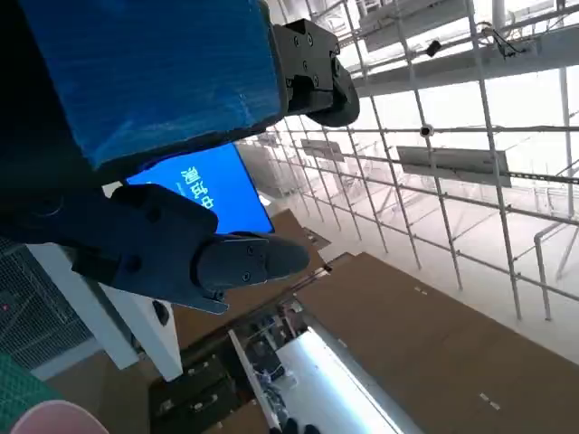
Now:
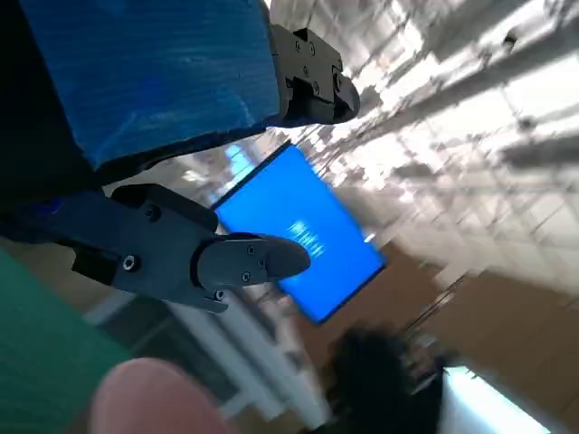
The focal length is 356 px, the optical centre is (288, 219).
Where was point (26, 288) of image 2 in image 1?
out of view
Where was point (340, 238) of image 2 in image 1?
[235, 196]
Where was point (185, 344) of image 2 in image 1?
[37, 280]
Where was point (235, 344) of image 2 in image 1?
[94, 289]
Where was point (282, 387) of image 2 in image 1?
[141, 339]
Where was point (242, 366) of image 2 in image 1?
[98, 313]
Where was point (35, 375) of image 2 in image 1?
out of view
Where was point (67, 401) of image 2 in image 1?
out of view
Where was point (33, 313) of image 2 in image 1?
out of view
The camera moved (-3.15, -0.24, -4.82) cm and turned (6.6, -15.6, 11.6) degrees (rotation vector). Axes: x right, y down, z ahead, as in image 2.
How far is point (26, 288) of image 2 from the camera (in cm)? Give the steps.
In image 1: out of view, so can't triangulate
Estimated depth ~ 37.3 cm
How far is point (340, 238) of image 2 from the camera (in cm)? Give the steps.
In image 1: (235, 196)
Lens distortion: small
Without the rotation = (235, 196) rotated by (-6.6, 15.6, -11.6) degrees = (333, 238)
Disparity in x = 333 - 340 = -7 px, too small to triangulate
Estimated depth ~ 119.6 cm
